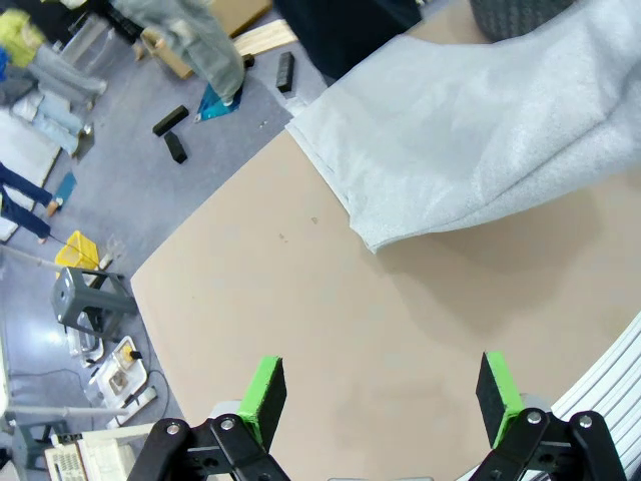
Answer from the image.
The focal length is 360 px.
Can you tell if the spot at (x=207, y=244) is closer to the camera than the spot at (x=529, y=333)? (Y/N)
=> N
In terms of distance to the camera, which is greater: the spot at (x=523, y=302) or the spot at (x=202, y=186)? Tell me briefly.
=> Probably the spot at (x=202, y=186).
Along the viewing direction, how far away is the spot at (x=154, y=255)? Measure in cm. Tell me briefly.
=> About 65.5 cm from the camera.
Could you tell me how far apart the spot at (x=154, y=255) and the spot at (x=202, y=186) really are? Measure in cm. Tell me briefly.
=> About 130.1 cm, straight-line.
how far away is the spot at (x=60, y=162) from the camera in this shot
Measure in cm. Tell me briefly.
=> Close to 282.5 cm.
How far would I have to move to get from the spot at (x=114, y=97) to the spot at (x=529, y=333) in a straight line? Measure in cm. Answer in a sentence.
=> I get 341.7 cm.
